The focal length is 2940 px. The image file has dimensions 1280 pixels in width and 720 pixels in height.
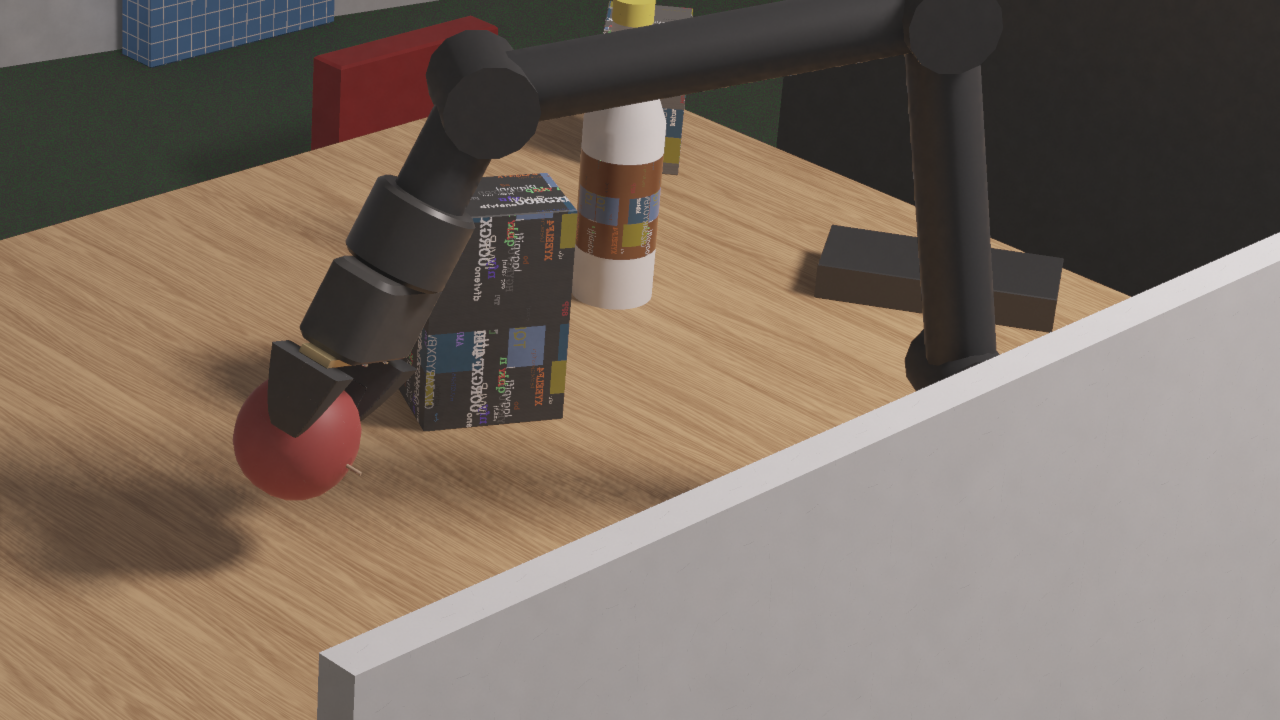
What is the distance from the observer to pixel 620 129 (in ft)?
6.894

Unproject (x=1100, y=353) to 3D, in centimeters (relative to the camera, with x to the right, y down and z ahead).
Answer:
(21.4, -0.3, 137.0)

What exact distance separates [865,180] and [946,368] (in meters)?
0.981

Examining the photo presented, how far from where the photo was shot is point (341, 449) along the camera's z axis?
1.752 meters

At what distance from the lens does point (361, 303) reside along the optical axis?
1708 millimetres

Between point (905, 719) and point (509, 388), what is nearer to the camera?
point (905, 719)

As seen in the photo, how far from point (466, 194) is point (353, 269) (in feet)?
0.268

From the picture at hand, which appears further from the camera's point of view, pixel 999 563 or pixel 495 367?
pixel 495 367

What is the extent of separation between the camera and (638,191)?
2124mm

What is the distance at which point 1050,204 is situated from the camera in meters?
2.646

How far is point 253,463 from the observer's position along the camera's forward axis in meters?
1.747

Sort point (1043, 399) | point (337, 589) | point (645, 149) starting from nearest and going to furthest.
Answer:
point (1043, 399), point (337, 589), point (645, 149)

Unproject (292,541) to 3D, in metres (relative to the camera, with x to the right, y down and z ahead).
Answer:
(-0.215, 0.112, 1.824)

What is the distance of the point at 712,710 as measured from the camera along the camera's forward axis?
124.0 cm

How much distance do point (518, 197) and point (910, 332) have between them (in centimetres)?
36.8

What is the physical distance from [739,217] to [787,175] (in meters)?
0.104

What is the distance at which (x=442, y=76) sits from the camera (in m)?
1.716
